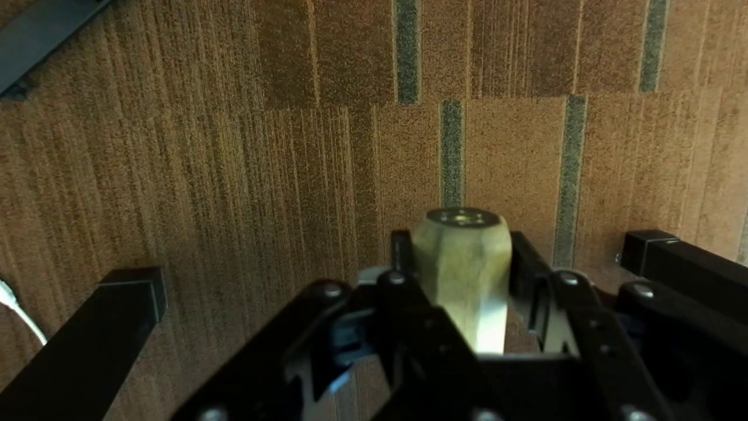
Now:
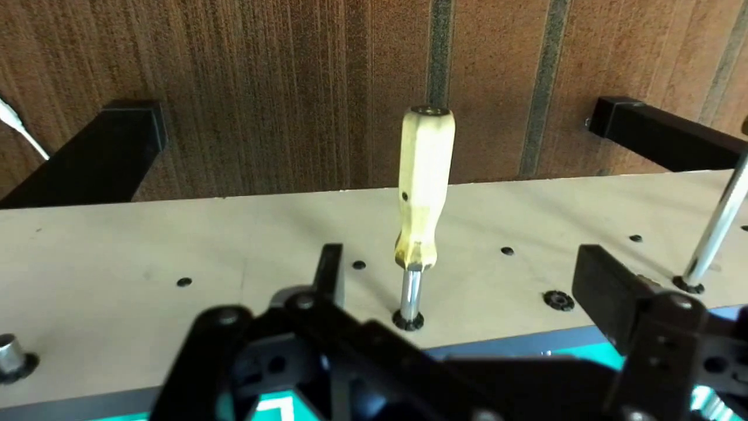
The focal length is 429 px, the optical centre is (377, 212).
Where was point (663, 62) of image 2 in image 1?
[690, 193]
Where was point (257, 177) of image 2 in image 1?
hidden
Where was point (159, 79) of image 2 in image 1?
[161, 246]
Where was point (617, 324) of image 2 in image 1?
on the gripper
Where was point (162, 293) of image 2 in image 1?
out of view
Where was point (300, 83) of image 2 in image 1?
[308, 240]
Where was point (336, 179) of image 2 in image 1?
hidden
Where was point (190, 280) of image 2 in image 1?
out of view
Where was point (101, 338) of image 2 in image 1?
out of view
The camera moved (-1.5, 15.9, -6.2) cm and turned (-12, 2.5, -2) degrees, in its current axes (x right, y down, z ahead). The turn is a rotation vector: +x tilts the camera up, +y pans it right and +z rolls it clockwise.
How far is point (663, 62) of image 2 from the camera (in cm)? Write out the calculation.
In image 1: (690, 193)
Lens distortion: small
Corrected for the turn = (690, 193) rotated by (12, -2.5, 2) degrees = (673, 114)
Parallax in y = 114 − 62 = 52 px
Pixels from centre = 114 − 212 = -98 px
Depth = (focal length × move down − pixels from centre × move ahead) / parallax = (429 × 15.9 − (-98) × (-6.2)) / 52 = (6821.1 − 607.6) / 52 = 6213.5 / 52 = 119.5 cm
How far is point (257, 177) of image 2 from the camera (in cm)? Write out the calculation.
In image 1: hidden, so can't triangulate
Estimated depth ≈ 109.7 cm
